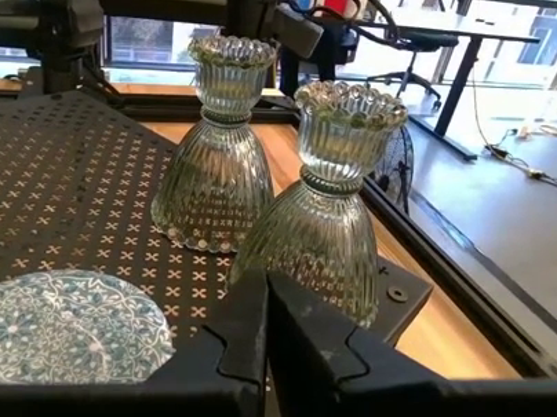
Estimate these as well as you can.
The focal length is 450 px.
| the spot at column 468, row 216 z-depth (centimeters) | 250.3 |
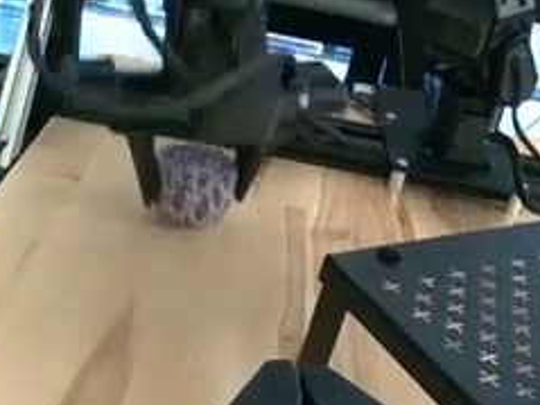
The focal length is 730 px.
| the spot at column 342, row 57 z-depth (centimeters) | 98.2 |
